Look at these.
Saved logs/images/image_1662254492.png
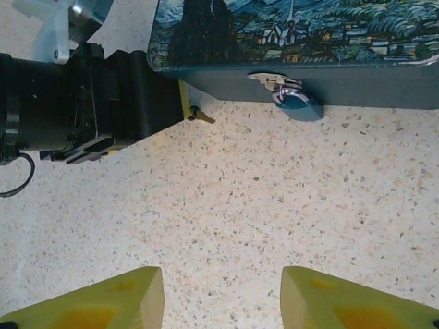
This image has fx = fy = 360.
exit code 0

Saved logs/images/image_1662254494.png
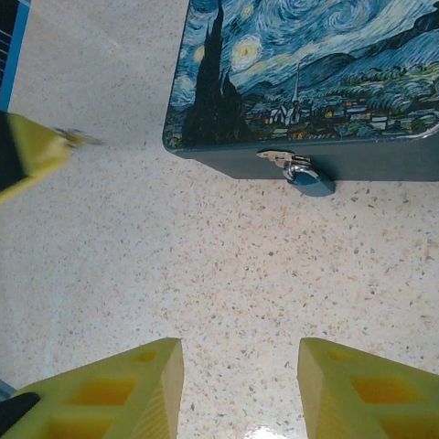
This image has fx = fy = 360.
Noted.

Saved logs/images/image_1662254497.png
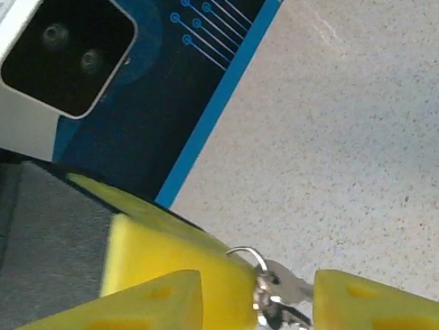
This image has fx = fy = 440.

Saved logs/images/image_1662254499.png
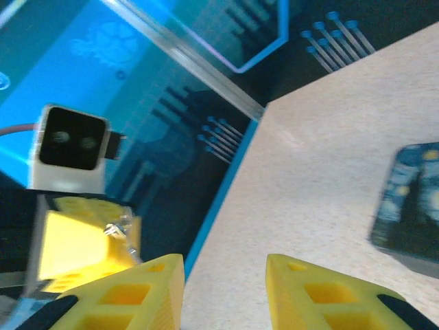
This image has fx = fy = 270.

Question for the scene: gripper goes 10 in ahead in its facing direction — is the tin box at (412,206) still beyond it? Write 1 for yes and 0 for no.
0
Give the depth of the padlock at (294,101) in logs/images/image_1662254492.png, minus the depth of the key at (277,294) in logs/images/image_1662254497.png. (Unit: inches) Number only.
4.3
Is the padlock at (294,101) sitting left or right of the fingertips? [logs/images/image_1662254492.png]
right
